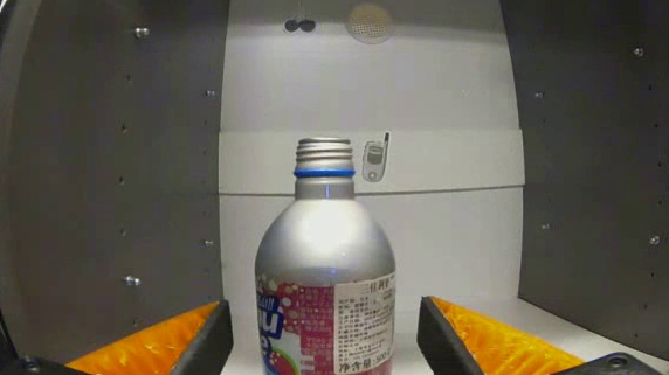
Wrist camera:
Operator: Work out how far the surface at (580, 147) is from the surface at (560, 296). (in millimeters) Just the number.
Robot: 175
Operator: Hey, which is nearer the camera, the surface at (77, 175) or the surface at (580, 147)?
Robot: surface at (77, 175)
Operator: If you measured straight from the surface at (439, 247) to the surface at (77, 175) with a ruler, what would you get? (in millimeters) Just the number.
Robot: 359
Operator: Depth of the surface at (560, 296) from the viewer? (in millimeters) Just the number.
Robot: 326
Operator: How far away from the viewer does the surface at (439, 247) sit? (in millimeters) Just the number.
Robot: 404
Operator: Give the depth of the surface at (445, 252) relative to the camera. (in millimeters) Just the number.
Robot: 405
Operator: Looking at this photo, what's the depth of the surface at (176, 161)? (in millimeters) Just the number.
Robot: 268
